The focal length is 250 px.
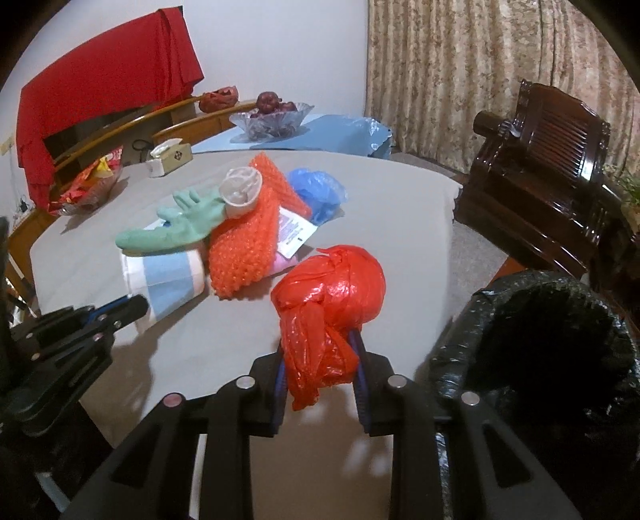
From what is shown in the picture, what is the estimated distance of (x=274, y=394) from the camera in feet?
0.245

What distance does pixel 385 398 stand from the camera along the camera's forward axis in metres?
0.071

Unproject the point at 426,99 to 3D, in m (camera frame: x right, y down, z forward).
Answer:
(0.910, -1.493, 1.580)

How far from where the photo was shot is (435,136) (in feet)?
5.708

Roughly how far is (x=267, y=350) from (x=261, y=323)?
0.027 metres

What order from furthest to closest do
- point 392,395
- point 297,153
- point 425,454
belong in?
point 297,153
point 392,395
point 425,454

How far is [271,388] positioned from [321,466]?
93 millimetres

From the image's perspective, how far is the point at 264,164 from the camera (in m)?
0.284

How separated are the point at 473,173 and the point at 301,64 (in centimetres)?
160.2

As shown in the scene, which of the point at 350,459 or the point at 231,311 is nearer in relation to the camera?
the point at 350,459

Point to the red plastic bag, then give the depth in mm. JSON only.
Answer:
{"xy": [328, 296], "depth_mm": 103}

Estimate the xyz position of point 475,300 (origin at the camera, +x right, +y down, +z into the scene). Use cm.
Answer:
(12.5, 2.2, 17.0)

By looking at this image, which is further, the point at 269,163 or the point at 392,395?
the point at 269,163

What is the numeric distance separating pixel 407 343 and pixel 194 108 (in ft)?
5.676

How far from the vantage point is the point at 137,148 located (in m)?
1.115

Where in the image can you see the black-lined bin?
[540, 340]

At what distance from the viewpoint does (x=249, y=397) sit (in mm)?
71

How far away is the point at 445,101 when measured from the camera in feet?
4.812

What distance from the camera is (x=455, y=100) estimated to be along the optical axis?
1.394 metres
